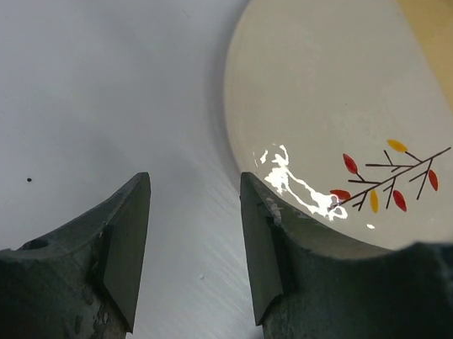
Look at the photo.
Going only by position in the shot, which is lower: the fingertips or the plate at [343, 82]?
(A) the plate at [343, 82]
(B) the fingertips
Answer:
B
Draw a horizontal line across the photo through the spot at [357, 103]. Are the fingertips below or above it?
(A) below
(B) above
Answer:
A
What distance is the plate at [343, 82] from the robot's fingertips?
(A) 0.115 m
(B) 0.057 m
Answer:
A
